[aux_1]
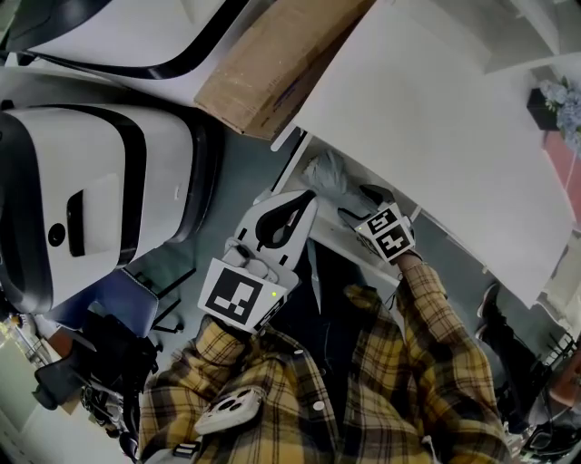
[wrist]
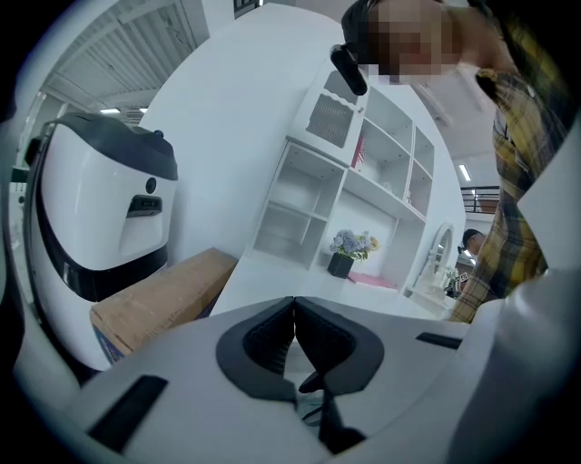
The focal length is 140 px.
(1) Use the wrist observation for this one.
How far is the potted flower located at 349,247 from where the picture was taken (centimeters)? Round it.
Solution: Approximately 57 cm
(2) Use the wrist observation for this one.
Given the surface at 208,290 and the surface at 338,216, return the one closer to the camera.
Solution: The surface at 208,290
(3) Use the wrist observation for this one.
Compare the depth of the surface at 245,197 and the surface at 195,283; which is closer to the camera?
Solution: The surface at 195,283
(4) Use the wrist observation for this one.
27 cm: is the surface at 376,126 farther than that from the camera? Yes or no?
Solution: Yes
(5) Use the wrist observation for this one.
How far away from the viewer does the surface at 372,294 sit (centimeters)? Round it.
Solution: Approximately 57 cm
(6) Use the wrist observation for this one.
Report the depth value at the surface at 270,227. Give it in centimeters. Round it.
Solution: Approximately 76 cm
